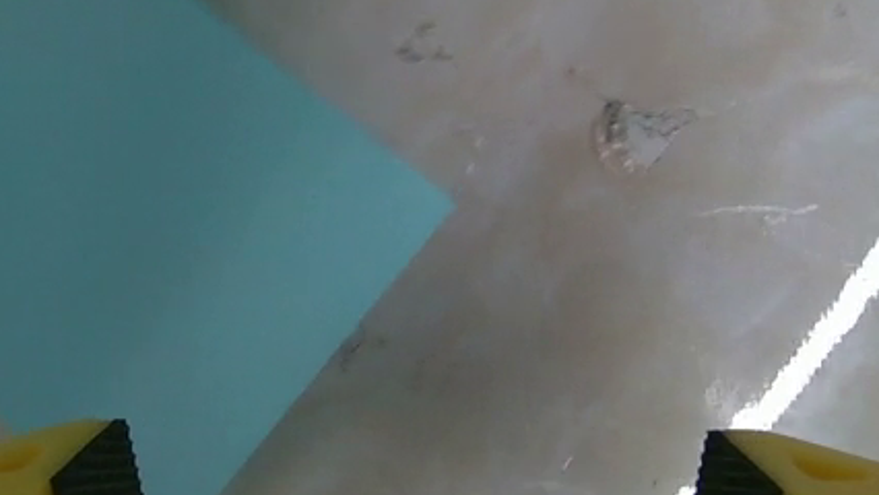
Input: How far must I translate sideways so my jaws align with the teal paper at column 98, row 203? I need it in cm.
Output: 5.5 cm to the left
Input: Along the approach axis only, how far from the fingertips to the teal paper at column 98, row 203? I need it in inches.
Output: around 2.1 in
